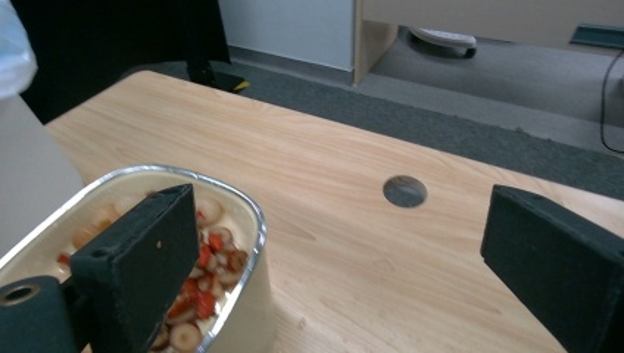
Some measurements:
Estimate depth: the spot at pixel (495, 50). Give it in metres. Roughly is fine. Approximately 1.8 metres.
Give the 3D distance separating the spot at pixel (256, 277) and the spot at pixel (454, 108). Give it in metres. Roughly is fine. About 1.5 metres apart.
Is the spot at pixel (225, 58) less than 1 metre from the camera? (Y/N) N.
